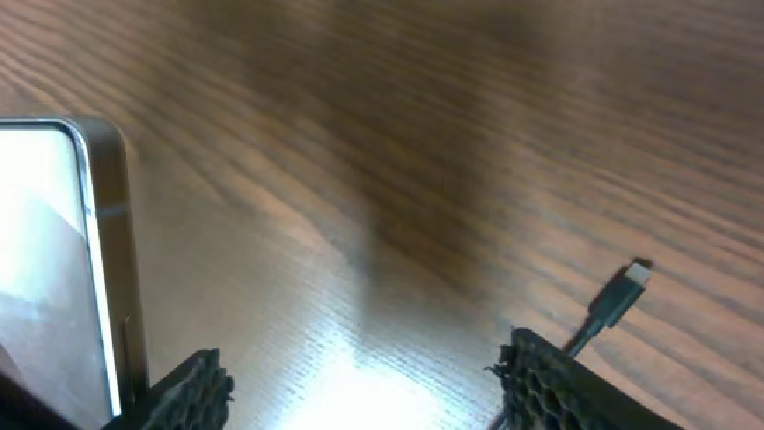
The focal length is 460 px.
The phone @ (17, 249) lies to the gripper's left.
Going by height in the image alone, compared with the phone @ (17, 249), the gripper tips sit lower.
